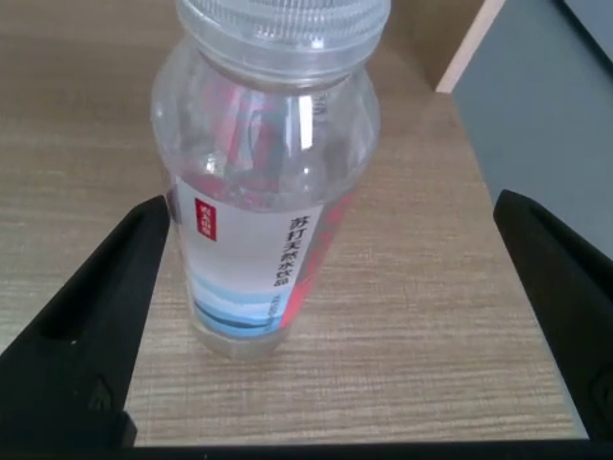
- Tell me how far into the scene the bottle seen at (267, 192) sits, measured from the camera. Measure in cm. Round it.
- 10 centimeters
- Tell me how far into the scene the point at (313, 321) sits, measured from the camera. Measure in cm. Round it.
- 25 centimeters
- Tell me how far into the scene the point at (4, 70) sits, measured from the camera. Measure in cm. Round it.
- 30 centimeters
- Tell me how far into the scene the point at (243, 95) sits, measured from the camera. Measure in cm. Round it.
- 9 centimeters
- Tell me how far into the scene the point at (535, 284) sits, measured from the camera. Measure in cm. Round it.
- 10 centimeters
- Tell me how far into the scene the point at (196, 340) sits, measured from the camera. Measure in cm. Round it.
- 23 centimeters
